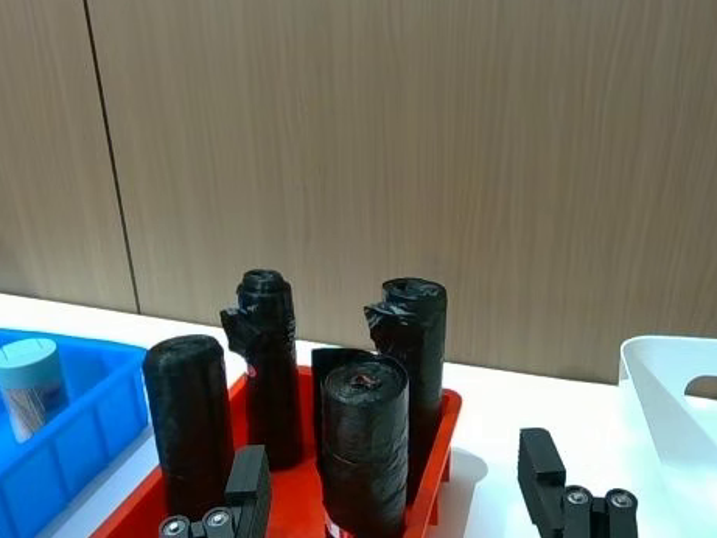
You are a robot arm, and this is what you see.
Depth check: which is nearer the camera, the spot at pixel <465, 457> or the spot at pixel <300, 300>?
spot at pixel <465, 457>
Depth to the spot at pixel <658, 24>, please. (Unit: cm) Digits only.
47.6
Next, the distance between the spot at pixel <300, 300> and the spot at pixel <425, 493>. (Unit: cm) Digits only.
35.7
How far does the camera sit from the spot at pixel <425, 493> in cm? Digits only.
36.8
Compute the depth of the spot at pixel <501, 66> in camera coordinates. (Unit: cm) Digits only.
53.1
